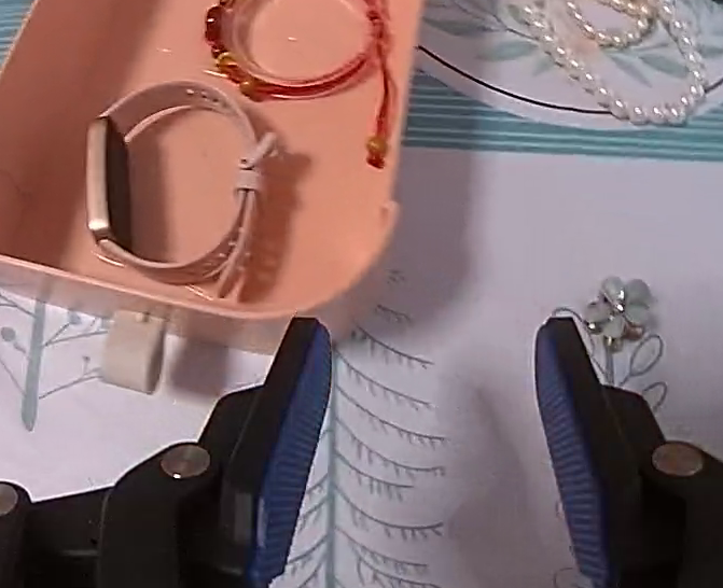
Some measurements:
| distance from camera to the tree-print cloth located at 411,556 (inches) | 7.3 |
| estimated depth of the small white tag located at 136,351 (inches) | 6.8 |
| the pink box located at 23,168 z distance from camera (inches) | 7.9 |
